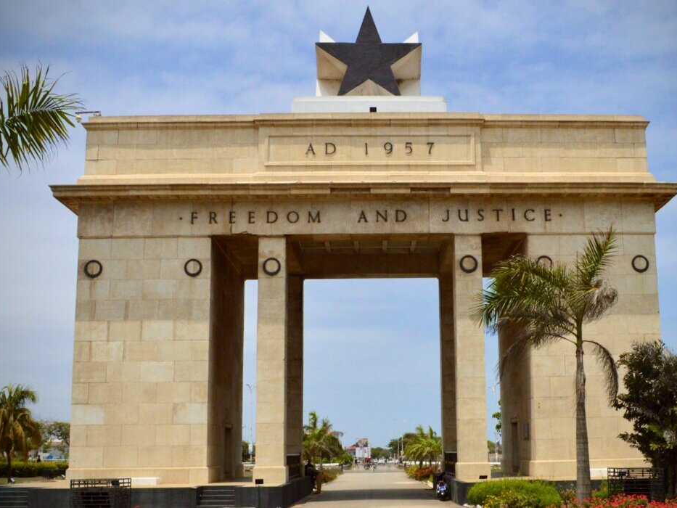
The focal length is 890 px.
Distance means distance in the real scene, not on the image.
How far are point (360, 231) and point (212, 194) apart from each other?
5689mm

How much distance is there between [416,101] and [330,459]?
45380 millimetres

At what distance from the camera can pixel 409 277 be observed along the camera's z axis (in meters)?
43.8

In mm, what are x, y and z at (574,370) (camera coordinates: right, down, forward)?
(8532, 4214, 31885)

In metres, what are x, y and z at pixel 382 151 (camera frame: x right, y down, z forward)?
(1.72, -4.00, 34.55)

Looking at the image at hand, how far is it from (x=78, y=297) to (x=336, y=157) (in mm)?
11028

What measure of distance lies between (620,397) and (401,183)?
1139 cm

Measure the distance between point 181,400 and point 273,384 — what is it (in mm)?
3365

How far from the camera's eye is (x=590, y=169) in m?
34.4

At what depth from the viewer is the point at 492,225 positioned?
3326 centimetres

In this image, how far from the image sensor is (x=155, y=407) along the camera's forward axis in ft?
106

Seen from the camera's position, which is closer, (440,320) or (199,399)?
(199,399)

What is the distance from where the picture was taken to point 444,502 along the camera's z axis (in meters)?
32.5

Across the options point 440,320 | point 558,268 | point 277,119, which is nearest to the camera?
point 558,268

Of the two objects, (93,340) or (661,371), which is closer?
(661,371)

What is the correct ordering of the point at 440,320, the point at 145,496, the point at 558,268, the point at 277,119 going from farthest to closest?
1. the point at 440,320
2. the point at 277,119
3. the point at 145,496
4. the point at 558,268

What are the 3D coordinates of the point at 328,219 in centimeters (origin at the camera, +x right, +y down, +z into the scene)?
(-38, -130, 3350)

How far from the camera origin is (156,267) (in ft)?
110

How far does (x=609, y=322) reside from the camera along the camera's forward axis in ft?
106

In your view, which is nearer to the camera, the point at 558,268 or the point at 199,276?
the point at 558,268

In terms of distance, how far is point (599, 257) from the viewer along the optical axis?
22892 millimetres

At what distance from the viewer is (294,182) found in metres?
32.9

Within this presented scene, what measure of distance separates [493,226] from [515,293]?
1035 cm
